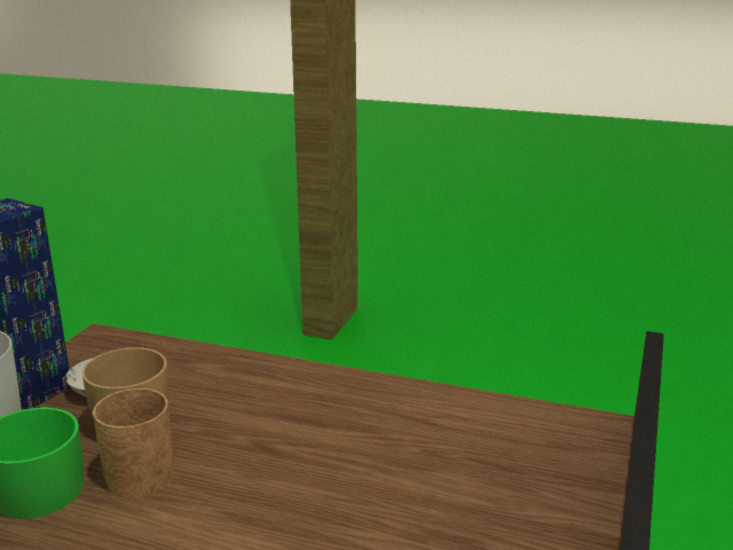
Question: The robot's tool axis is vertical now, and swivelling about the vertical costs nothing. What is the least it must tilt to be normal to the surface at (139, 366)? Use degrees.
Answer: around 88°

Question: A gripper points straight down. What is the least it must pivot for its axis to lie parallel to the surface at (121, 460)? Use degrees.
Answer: around 1°

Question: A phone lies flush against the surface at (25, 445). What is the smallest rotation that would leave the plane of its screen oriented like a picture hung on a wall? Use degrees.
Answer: around 3°

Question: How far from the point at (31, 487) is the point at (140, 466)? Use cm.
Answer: around 11 centimetres

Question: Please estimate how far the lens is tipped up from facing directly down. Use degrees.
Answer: around 66°

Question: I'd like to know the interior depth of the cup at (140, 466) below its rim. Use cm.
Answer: around 9 centimetres

